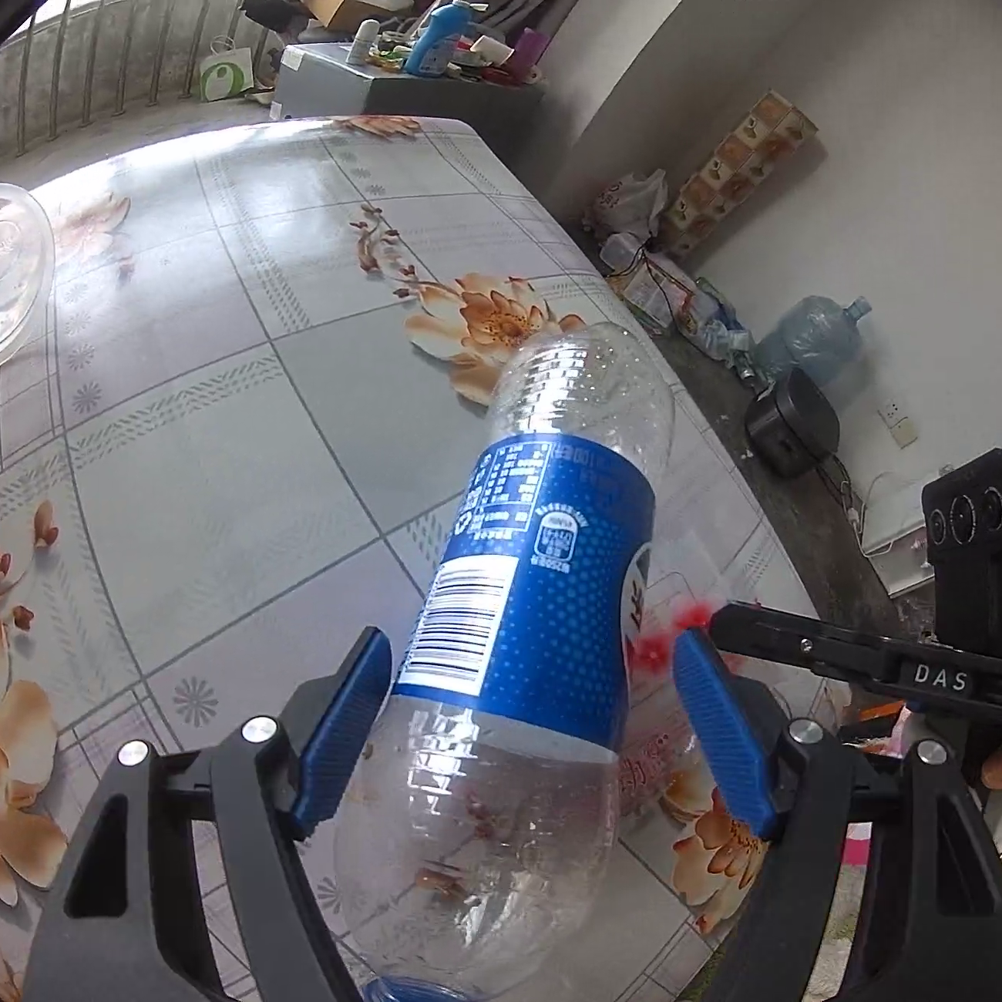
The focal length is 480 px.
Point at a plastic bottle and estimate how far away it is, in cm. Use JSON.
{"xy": [478, 815], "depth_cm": 8.2}
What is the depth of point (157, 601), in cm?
11.4
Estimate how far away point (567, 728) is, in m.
0.093
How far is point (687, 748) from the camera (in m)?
0.177
